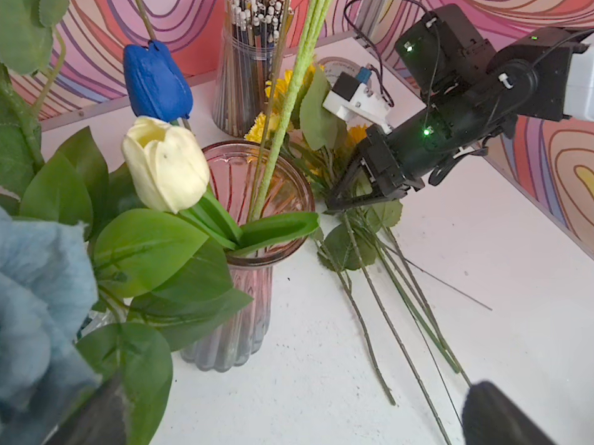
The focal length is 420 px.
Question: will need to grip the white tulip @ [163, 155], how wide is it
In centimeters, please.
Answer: 3.0

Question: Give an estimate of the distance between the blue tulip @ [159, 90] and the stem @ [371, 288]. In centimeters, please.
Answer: 37.7

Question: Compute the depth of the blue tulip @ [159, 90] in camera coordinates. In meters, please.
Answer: 0.221

